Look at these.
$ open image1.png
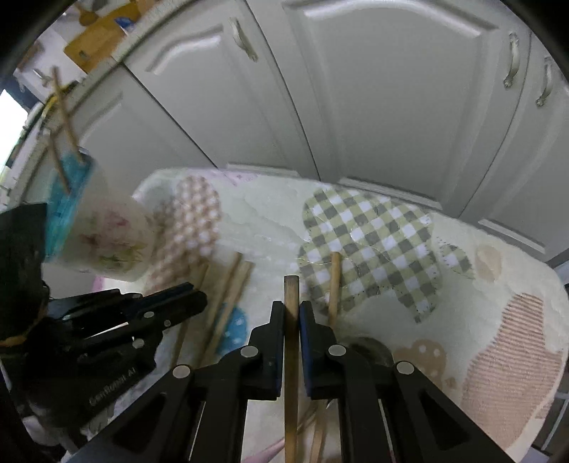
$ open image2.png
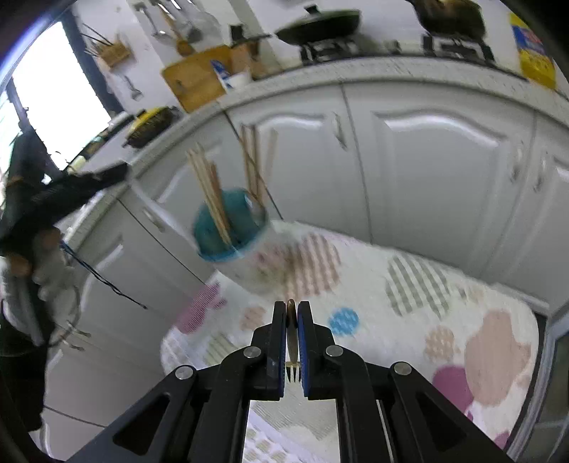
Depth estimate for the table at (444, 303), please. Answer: ~23.7 cm
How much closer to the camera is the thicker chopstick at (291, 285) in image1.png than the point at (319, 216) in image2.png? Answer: 74.9 cm
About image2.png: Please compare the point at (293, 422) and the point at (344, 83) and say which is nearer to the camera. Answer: the point at (293, 422)
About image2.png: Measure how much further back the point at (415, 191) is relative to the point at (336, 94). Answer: ~9.5 cm
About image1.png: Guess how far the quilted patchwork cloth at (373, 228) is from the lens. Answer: ~14.3 cm
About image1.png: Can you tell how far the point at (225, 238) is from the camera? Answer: ~18.3 cm
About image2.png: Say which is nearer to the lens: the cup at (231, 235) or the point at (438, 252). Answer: the cup at (231, 235)
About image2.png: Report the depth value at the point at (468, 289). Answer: ~22.9 cm
